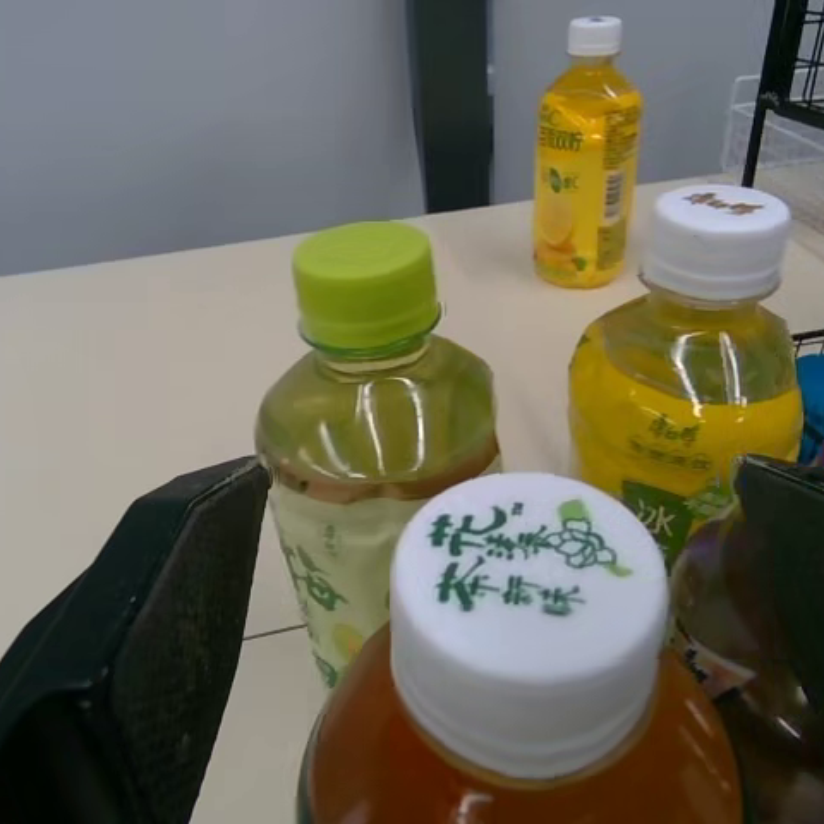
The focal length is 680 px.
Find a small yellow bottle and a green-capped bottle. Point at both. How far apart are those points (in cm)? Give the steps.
Small yellow bottle: pixel (587, 129), depth ≈ 40.0 cm
Green-capped bottle: pixel (378, 421), depth ≈ 14.6 cm
Gap across the image ≈ 19.6 cm
Depth gap = 40.0 - 14.6 = 25.4 cm
Distance = sqrt(gap across the image^2 + depth gap^2) = sqrt(19.6^2 + 25.4^2) = 32.1 cm
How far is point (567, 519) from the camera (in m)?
0.07
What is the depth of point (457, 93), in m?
0.66
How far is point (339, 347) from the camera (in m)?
0.14
